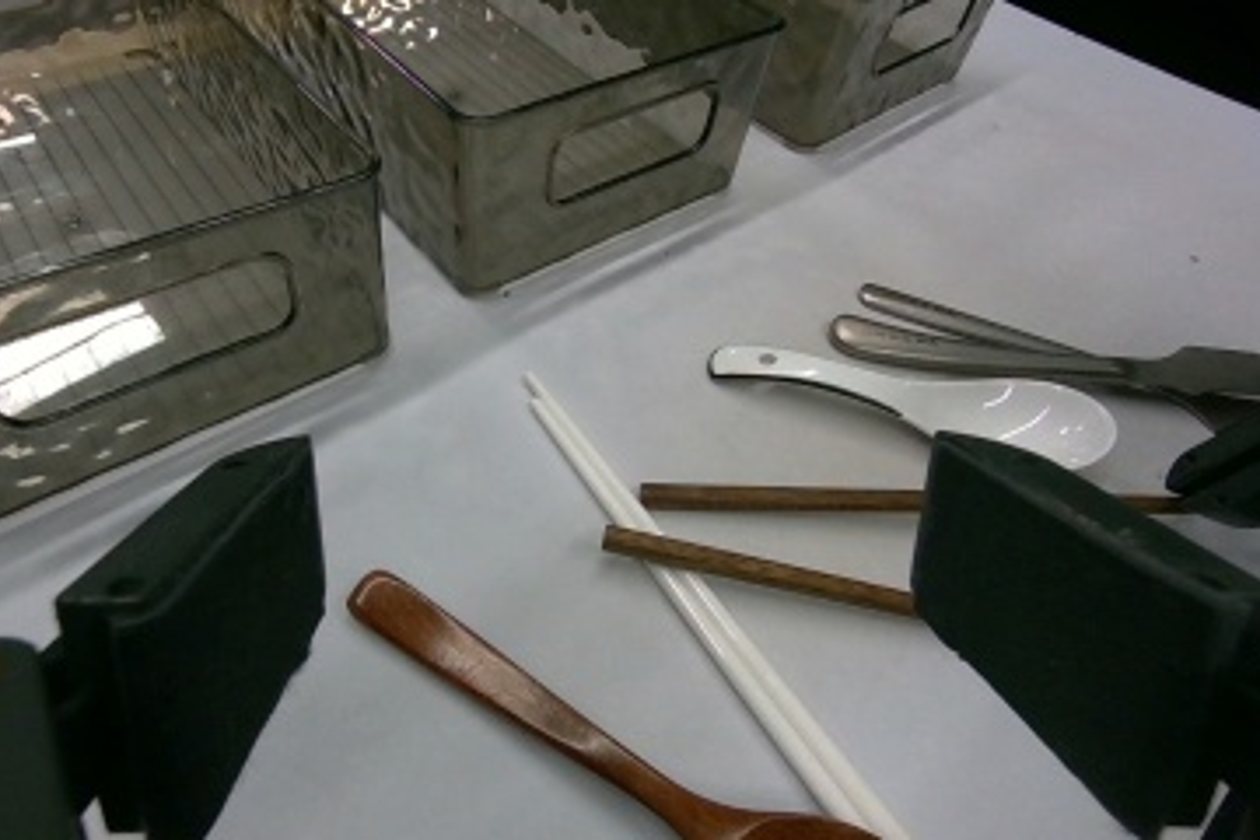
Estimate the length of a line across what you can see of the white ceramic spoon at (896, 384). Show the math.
Physical size ≈ 12.7 cm
Endpoints: (739, 346), (1113, 438)
Apparent size = √((1113 − 739)² + (438 − 346)²) = 385 px
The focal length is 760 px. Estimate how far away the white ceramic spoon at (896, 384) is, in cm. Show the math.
Depth = focal length × physical size ÷ apparent size = 760 × 12.7 ÷ 385 = 25.1 cm
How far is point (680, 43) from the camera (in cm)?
34.6
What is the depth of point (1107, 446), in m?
0.25
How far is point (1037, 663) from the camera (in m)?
0.08
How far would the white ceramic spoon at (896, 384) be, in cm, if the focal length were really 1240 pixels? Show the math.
Depth = focal length × physical size ÷ apparent size = 1240 × 12.7 ÷ 385 = 40.9 cm
